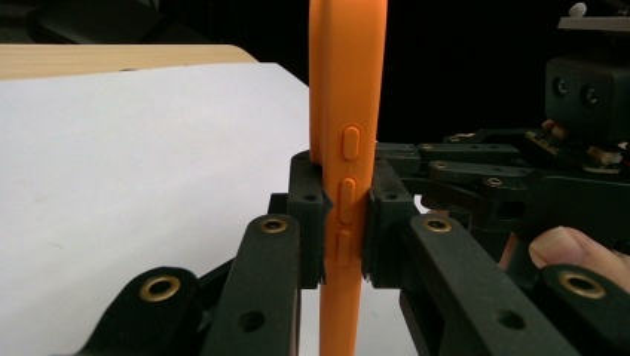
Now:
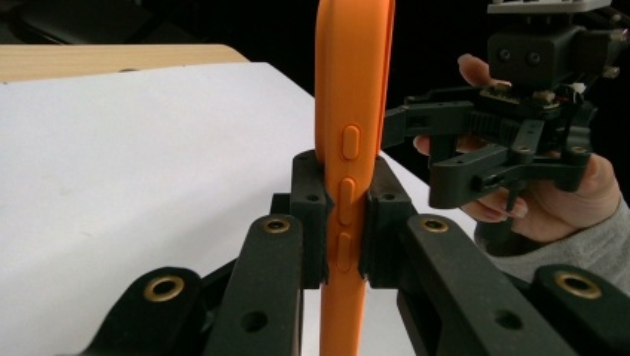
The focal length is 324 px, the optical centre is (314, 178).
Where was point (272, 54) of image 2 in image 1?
[284, 55]
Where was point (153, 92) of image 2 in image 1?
[151, 93]
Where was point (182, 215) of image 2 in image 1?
[168, 226]
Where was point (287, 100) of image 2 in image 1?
[295, 101]
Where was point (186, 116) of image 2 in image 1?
[184, 118]
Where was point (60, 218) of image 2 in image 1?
[29, 228]
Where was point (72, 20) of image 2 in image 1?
[87, 23]
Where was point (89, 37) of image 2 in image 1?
[103, 40]
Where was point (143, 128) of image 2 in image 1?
[135, 130]
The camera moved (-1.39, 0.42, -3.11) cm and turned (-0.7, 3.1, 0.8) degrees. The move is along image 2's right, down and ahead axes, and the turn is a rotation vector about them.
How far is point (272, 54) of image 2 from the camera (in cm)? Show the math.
Match in image 1: (284, 55)
Lens distortion: small
Corrected for the turn = (284, 55) rotated by (0.7, -3.1, -0.8) degrees = (264, 50)
Disparity in x = 264 − 272 = -8 px, too small to triangulate
Depth ≈ 107.4 cm
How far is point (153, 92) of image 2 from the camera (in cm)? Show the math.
Match in image 1: (151, 93)
Lens distortion: small
Corrected for the turn = (151, 93) rotated by (0.7, -3.1, -0.8) degrees = (127, 89)
Disparity in x = 127 − 153 = -26 px
Pixels from centre = 127 − 314 = -187 px
Depth = (focal length × move right − pixels from centre × move ahead) / disparity = (324 × (-1.39) − (-187) × (-3.11)) / (-26) = (-450.36 − 581.57) / (-26) = -1031.93 / (-26) = 39.7 cm
